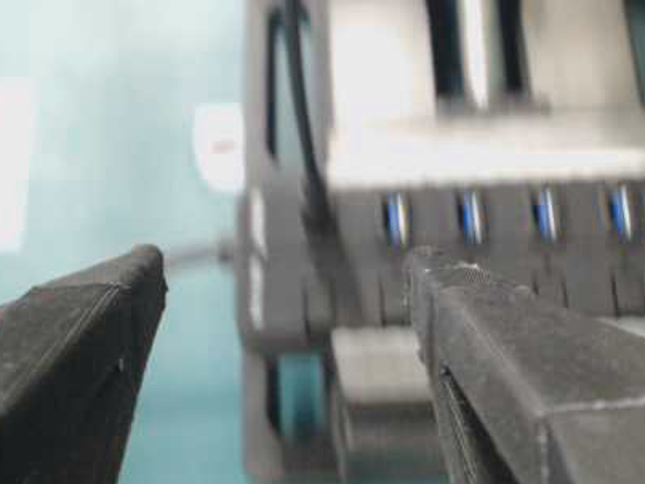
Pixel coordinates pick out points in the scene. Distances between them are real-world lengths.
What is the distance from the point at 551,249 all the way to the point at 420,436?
6.2cm

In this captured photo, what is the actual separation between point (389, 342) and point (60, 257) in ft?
0.434

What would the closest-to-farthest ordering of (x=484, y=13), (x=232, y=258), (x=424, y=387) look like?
(x=424, y=387) < (x=232, y=258) < (x=484, y=13)

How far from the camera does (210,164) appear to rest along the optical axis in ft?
1.187

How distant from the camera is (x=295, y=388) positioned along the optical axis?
1.076ft

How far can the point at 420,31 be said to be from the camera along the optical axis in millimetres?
348

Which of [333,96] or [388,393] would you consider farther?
[333,96]

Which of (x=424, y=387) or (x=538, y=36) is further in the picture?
(x=538, y=36)

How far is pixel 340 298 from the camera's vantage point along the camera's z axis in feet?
0.914

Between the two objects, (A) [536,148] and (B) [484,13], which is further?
(B) [484,13]

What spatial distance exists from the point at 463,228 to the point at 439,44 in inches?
4.11

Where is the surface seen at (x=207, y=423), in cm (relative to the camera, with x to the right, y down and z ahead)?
(-3.6, 5.7, 32.3)

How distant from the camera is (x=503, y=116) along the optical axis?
30.7 centimetres

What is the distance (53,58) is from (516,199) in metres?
0.190

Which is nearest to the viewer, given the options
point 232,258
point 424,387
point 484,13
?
point 424,387

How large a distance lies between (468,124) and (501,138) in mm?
11

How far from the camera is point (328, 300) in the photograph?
279 mm

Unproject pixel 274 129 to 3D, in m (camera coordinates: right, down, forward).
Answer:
(-0.017, -0.040, 0.365)

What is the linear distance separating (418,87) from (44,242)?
0.448 ft

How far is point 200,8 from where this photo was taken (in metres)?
0.392

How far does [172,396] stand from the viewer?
326 mm

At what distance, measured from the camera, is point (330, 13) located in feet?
1.162

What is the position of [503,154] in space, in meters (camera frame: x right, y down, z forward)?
(0.051, -0.025, 0.297)
